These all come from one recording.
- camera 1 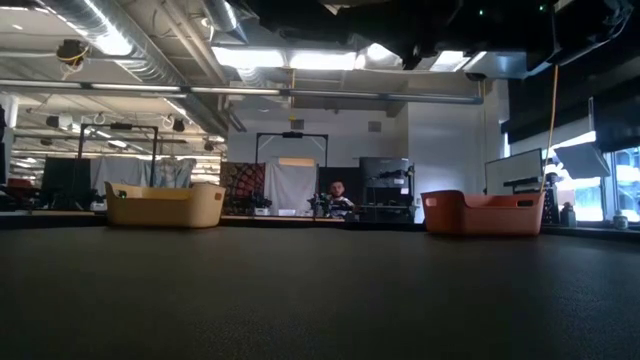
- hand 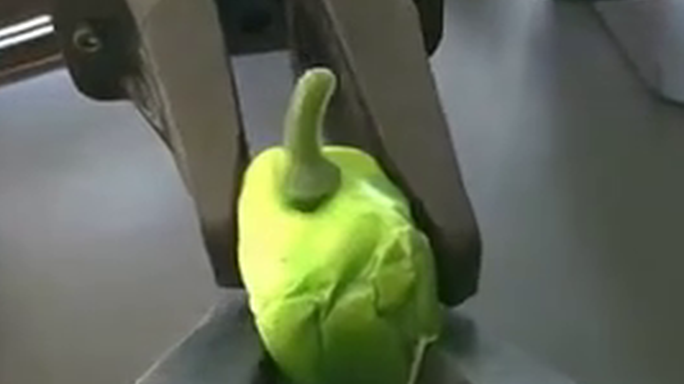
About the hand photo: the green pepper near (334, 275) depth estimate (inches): 3.3
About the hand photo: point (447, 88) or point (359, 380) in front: point (359, 380)
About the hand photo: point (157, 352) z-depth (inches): 15.1
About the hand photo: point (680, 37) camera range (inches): 15.0
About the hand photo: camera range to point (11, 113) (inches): 20.3
